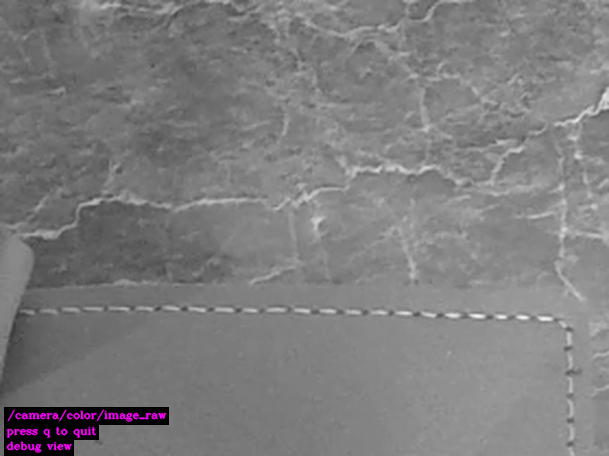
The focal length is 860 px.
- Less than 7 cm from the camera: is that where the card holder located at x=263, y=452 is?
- No.
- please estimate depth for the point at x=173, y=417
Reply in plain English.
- Seen from the camera, the point at x=173, y=417 lies at a depth of 10.6 cm.
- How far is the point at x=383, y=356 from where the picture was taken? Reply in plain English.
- Seen from the camera, the point at x=383, y=356 lies at a depth of 10.7 cm.
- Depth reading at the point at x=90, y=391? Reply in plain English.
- The distance between the lens and the point at x=90, y=391 is 10.7 cm.
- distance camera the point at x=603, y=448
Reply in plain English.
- From the look of it, the point at x=603, y=448 is 10.8 cm from the camera.
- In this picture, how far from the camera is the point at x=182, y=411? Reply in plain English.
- The camera's distance to the point at x=182, y=411 comes out to 10.6 cm.
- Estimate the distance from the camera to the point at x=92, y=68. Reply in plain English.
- The estimated depth of the point at x=92, y=68 from the camera is 11.8 cm.
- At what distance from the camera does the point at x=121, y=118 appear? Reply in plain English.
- The scene depth at the point at x=121, y=118 is 11.6 cm.
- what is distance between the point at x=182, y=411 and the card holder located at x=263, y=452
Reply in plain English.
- The point at x=182, y=411 and the card holder located at x=263, y=452 sit about 1.1 cm from each other.
